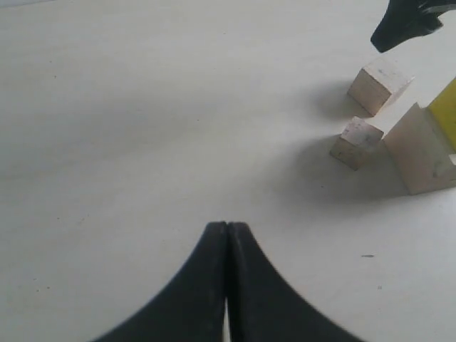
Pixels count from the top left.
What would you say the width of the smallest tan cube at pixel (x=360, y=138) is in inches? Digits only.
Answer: 1.5
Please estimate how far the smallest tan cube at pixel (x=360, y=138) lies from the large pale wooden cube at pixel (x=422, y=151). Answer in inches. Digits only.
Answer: 2.6
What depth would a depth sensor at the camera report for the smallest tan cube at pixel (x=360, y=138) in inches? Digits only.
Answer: 15.9
